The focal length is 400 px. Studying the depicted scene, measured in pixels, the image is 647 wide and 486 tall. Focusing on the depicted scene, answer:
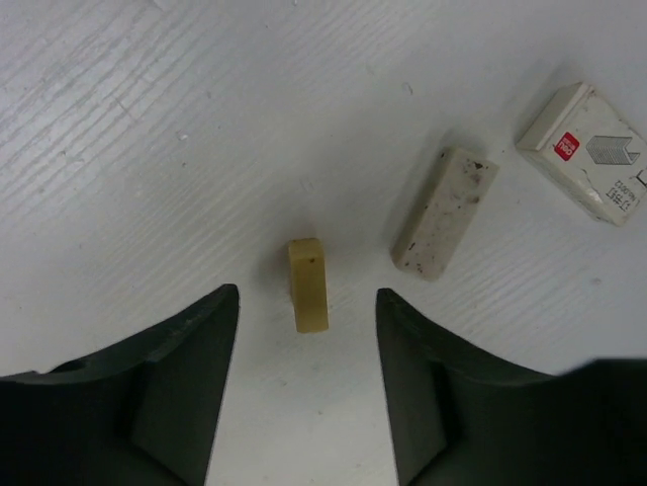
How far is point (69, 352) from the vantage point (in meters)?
0.167

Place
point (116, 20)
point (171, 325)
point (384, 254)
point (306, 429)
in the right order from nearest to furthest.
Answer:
1. point (171, 325)
2. point (116, 20)
3. point (384, 254)
4. point (306, 429)

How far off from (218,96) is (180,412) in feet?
0.346

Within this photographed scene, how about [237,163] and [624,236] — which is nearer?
[237,163]

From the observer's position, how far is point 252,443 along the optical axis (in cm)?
19.5

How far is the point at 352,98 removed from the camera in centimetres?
14.7

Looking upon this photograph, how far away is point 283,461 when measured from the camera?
20.1 centimetres

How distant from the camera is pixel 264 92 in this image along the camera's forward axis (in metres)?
0.143

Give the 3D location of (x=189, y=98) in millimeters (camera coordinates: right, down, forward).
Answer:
(-47, -54, 140)

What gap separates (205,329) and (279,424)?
10.6 cm

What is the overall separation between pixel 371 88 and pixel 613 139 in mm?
94

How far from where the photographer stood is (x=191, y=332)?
3.85 inches

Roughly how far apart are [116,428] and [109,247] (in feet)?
0.356

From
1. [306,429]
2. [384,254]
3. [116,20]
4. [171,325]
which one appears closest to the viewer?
[171,325]

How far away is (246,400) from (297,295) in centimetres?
7.1

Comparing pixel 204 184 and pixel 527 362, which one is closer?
pixel 204 184

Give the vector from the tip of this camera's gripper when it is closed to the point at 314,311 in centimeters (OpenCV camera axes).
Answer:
(0.4, 0.7, 0.2)

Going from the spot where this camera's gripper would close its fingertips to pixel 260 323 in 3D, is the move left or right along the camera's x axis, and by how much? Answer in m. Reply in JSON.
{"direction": "left", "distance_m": 0.021}

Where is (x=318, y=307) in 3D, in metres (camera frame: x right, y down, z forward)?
(0.000, 0.022, 0.151)

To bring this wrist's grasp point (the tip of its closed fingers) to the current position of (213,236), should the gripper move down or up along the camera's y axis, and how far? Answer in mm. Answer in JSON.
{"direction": "up", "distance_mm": 22}

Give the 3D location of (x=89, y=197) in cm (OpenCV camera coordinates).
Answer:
(-8.7, -1.9, 14.7)

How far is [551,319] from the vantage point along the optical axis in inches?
7.56

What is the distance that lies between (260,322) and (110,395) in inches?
4.45

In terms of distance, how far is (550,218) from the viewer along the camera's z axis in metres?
0.174

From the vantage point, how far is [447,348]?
0.087 meters

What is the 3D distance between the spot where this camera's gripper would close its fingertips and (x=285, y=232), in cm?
2.8
